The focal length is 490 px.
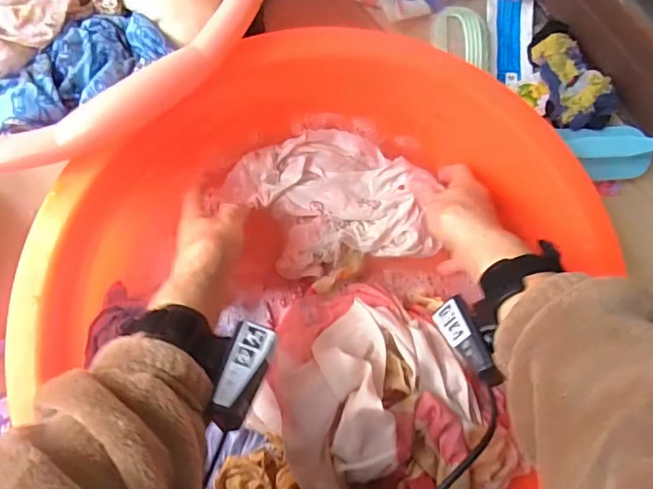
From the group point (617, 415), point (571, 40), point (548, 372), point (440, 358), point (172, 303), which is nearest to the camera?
point (617, 415)

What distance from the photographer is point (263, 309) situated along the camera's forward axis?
0.519 metres

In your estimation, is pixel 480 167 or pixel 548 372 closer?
pixel 548 372

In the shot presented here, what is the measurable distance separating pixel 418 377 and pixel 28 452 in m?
0.292

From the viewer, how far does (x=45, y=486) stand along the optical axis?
217mm

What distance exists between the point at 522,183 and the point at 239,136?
0.294 meters

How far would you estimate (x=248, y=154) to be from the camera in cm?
52.4

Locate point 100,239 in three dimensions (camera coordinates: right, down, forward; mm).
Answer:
(-210, -5, 451)

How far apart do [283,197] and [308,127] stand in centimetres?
8.0

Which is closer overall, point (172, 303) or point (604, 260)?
point (172, 303)

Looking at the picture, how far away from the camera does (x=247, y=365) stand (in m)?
0.336

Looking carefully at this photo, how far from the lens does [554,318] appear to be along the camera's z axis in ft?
0.944

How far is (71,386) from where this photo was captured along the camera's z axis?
0.268m

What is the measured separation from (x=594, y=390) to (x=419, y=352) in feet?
0.605

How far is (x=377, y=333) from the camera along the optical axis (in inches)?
16.83

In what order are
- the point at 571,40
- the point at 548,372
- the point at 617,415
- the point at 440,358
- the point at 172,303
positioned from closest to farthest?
the point at 617,415 → the point at 548,372 → the point at 172,303 → the point at 440,358 → the point at 571,40

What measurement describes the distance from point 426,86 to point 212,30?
20.6 cm

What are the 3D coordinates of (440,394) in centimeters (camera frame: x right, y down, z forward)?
(9.7, 12.8, 41.9)

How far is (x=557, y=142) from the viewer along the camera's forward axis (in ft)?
1.473

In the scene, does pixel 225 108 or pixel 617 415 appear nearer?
pixel 617 415

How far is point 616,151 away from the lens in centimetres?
49.7

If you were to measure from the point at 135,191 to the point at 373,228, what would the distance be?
24.5cm

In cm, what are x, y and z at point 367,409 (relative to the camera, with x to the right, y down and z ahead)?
(3.1, 12.3, 36.7)
